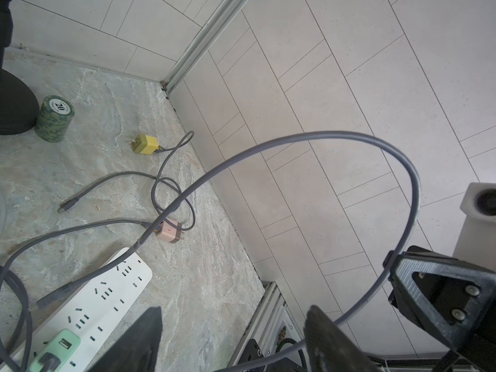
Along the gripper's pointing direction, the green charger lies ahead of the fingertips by 8.2 cm.
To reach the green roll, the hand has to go left.
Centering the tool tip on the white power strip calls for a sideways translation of 19.5 cm to the left.
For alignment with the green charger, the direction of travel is left.
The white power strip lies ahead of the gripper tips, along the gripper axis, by 12.5 cm.
